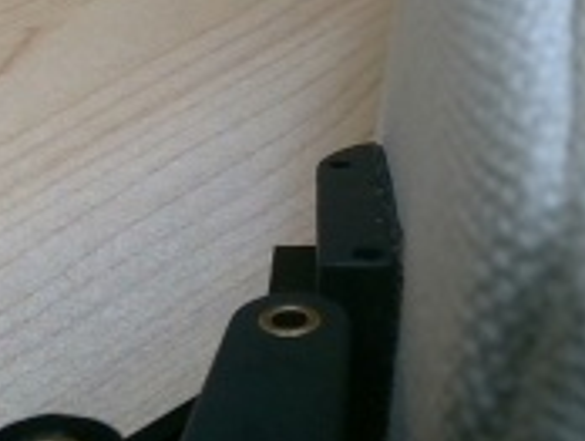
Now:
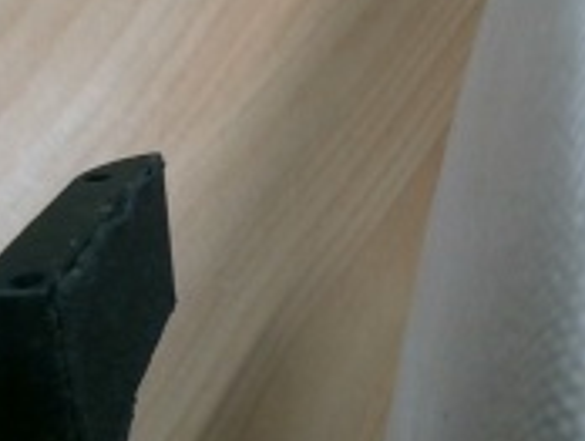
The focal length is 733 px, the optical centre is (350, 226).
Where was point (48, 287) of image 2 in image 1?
on the gripper
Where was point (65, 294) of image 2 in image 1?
on the gripper
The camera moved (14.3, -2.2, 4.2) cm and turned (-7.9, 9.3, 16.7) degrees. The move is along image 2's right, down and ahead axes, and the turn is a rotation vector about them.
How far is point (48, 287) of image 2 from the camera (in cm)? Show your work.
In image 1: it moves with the camera, so can't triangulate
Estimated depth: about 7.3 cm
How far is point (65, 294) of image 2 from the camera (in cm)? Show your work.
In image 1: it moves with the camera, so can't triangulate
Estimated depth: about 7.5 cm
